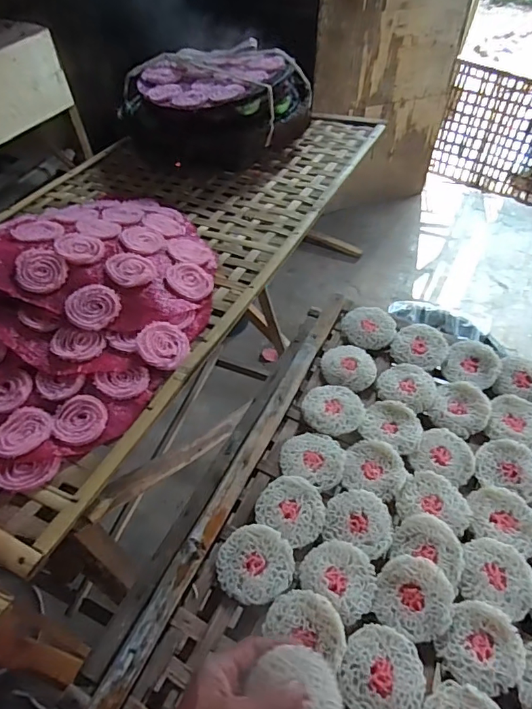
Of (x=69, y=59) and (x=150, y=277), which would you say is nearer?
(x=150, y=277)

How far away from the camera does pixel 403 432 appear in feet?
1.958

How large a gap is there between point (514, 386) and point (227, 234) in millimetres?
555

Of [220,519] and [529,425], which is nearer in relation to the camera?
[220,519]

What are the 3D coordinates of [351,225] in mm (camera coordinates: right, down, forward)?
(403, -607, 2263)

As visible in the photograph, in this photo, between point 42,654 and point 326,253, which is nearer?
point 42,654

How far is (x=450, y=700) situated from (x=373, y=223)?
2.127 metres

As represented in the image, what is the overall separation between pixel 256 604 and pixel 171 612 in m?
0.084

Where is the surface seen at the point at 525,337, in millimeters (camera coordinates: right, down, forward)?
(988, -66, 1825)

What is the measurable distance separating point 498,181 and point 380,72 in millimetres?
932

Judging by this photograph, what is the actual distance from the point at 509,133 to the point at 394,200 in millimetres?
626

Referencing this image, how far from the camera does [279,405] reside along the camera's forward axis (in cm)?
62.8

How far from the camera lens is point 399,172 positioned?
2.312 meters

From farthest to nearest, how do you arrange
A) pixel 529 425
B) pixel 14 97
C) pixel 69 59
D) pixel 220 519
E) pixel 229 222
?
pixel 69 59 > pixel 14 97 > pixel 229 222 > pixel 529 425 > pixel 220 519

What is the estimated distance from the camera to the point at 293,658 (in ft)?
1.301

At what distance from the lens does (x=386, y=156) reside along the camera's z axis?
2.225 m

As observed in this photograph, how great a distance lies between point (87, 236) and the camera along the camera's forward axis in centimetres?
77.4

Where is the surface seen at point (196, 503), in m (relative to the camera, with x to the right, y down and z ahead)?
(-0.083, 0.178, 0.573)

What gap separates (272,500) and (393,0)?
1.973 meters

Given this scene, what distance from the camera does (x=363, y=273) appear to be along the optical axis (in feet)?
6.758

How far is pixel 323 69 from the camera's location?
1867 millimetres

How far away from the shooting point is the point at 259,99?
996 millimetres

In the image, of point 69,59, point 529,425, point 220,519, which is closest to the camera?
point 220,519
